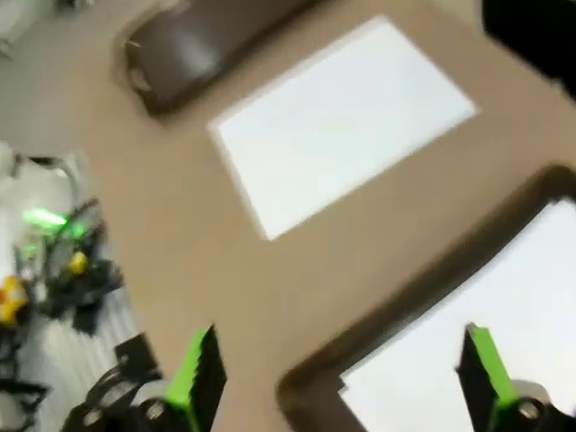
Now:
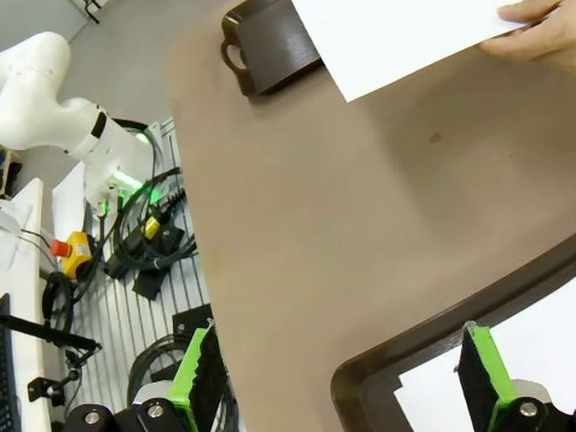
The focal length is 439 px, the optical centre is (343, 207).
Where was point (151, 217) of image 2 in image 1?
[78, 251]
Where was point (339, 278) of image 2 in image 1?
[267, 287]
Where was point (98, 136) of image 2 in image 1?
[15, 176]
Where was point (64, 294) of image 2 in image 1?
[6, 342]
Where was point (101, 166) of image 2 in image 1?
[22, 207]
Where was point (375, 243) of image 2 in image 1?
[297, 247]
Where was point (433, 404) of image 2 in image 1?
[381, 398]
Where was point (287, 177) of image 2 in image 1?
[202, 192]
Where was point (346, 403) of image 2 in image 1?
[295, 411]
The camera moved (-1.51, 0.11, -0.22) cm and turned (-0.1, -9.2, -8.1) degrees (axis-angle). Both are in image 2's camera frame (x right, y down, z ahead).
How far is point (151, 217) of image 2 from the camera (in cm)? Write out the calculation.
In image 1: (78, 251)
Lens distortion: too large to triangulate
Depth: about 81.7 cm
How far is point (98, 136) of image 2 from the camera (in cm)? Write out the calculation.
In image 1: (15, 176)
Lens distortion: too large to triangulate
Depth: about 77.5 cm
